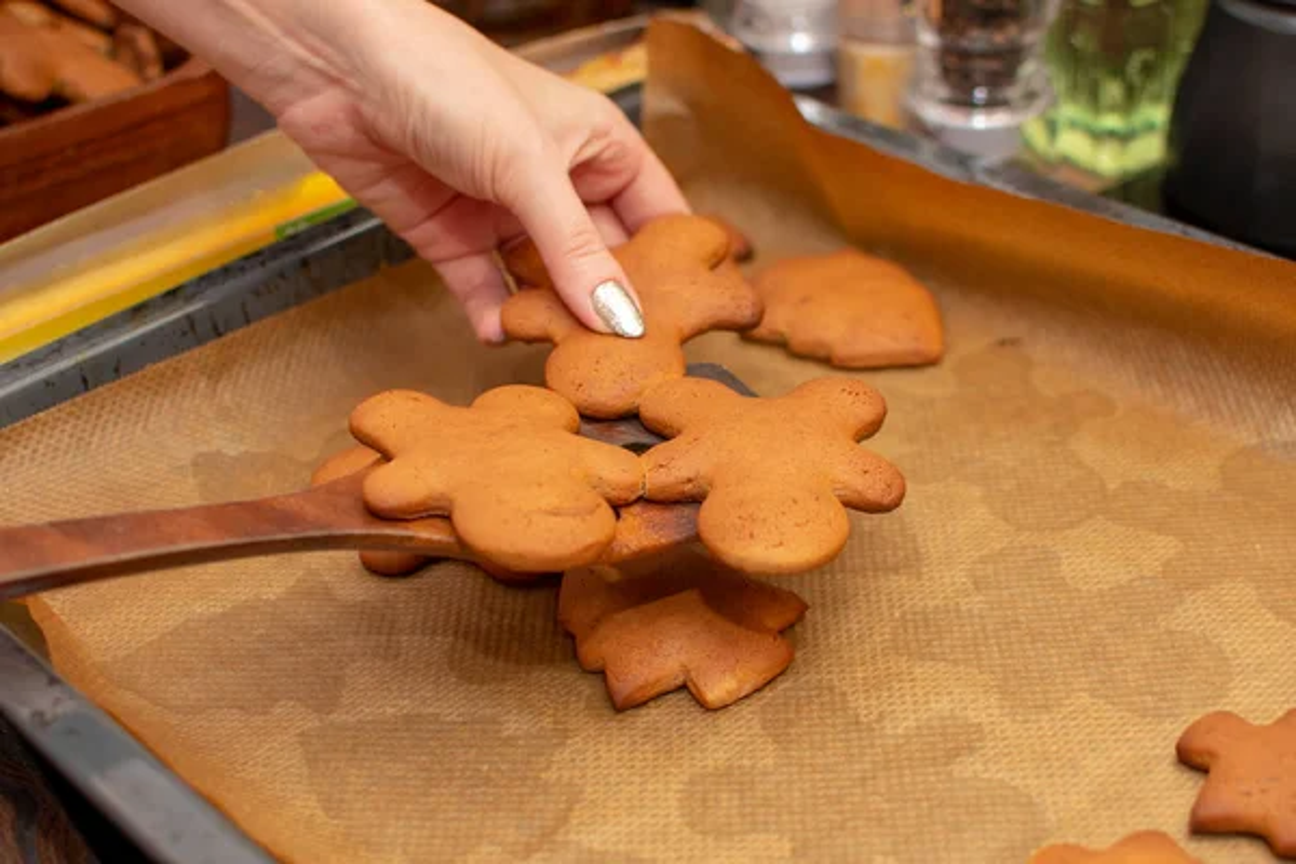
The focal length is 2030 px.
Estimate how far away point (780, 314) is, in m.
0.733
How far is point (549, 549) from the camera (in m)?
0.544
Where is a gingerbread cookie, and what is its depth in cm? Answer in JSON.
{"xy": [500, 474], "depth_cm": 56.6}
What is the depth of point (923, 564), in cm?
63.6
